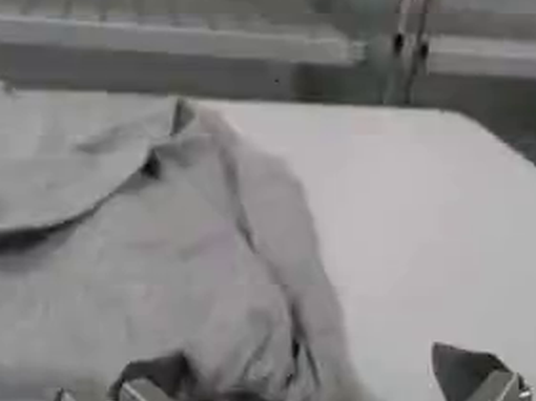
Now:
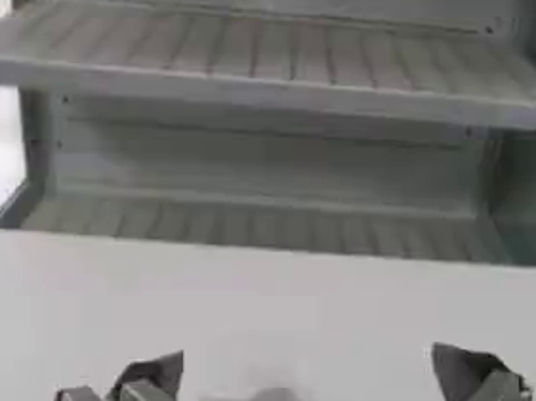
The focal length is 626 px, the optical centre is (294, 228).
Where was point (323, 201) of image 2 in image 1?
hidden
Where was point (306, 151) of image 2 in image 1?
hidden
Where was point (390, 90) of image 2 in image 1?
[188, 29]
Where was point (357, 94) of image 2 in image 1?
[160, 33]
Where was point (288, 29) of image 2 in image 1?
out of view
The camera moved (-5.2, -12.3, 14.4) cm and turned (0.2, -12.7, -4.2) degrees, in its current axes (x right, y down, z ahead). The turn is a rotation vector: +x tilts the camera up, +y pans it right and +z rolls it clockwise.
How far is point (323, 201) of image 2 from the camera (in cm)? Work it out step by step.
In image 1: hidden, so can't triangulate
Estimated depth ≈ 129.7 cm
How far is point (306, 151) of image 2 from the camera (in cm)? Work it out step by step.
In image 1: hidden, so can't triangulate
Estimated depth ≈ 124.8 cm
